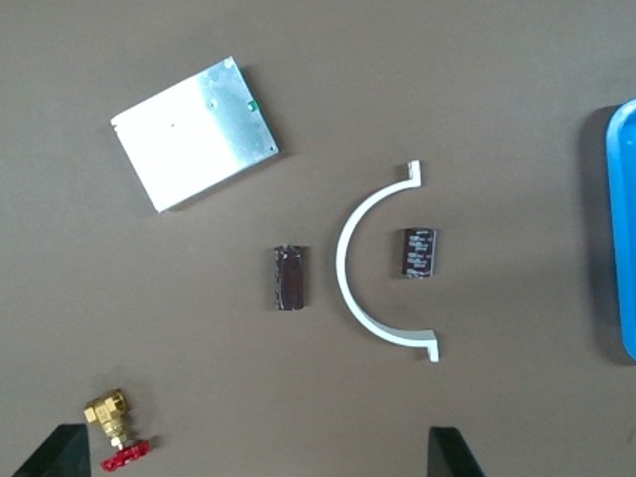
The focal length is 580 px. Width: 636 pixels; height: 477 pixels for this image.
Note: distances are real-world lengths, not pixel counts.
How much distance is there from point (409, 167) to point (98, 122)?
0.314 metres

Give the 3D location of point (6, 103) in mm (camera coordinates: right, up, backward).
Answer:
(-315, 137, -567)

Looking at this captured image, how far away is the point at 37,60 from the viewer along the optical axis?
1.851 ft

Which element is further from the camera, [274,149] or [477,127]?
[477,127]

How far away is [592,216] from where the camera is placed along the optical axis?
590mm

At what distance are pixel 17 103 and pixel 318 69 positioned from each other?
1.004 ft

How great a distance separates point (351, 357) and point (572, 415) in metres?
0.240

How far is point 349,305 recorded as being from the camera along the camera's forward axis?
0.570m

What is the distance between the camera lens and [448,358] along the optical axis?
602mm

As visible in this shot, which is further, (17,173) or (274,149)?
(17,173)

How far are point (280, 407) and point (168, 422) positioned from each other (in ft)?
0.393

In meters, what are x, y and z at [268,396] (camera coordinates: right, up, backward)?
(-0.052, -0.165, -0.602)

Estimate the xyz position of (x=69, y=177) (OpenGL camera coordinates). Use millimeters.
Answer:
(-254, 62, -576)

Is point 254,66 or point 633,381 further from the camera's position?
point 633,381

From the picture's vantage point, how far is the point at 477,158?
582 millimetres

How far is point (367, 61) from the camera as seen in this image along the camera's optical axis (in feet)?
1.875

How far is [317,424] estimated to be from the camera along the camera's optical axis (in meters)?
0.606

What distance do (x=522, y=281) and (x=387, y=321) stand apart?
0.471 ft

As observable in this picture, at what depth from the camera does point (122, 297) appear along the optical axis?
0.589m

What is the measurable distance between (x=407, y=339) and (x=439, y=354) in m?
0.048

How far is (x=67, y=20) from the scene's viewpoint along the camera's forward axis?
561 mm
